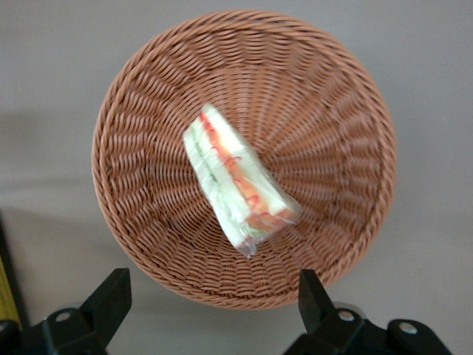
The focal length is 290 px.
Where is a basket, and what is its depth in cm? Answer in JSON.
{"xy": [284, 83], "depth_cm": 29.3}
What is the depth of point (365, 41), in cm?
29.1
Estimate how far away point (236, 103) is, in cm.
30.1
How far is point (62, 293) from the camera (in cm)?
38.8
